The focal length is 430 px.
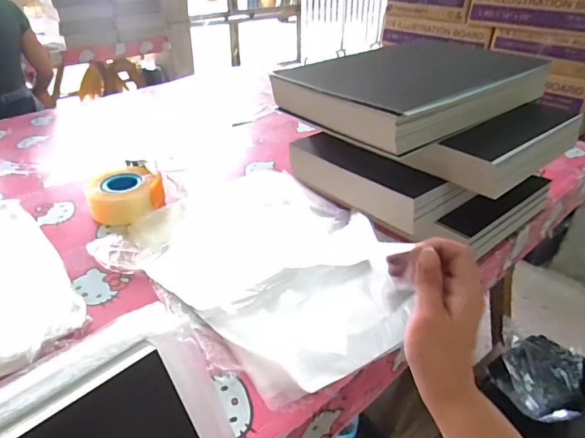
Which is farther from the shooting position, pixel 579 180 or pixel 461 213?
pixel 579 180

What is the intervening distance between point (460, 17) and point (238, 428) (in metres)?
1.821

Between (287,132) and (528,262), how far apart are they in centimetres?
138.4

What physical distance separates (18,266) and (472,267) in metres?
0.589

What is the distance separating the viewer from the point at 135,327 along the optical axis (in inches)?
13.98

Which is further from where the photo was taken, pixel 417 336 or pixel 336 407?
pixel 336 407

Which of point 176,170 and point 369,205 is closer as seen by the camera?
point 369,205

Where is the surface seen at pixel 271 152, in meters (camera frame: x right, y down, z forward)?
(-0.051, -0.157, 1.008)

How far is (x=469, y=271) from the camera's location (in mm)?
332

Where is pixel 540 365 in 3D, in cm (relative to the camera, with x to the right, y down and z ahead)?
(63.9, 38.0, 116.7)

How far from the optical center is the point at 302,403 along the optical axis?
18.24 inches

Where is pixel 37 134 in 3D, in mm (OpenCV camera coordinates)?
(-672, -222, 1091)

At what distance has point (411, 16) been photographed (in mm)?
1914

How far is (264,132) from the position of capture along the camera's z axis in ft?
3.675

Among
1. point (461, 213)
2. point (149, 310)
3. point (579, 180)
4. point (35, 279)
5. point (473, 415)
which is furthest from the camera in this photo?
point (579, 180)

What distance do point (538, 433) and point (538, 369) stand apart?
0.196 metres

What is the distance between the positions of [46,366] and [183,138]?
884 millimetres

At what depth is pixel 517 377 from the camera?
1.093 metres

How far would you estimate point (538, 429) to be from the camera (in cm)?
100.0

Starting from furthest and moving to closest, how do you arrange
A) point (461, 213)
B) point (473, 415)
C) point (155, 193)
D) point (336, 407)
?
point (155, 193) → point (461, 213) → point (336, 407) → point (473, 415)

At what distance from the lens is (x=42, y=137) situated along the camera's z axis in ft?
3.465

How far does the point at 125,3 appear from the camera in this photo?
2.015 metres

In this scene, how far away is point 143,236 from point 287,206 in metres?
0.251
